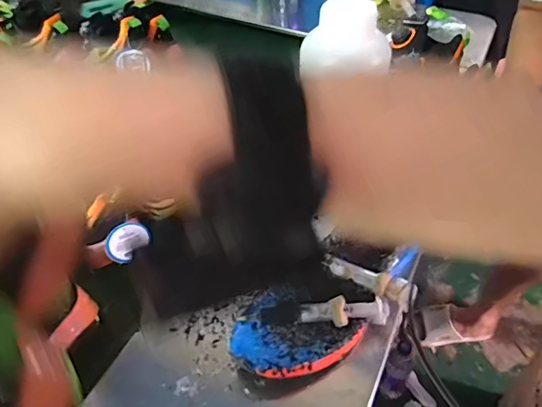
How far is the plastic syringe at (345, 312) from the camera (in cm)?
43.1
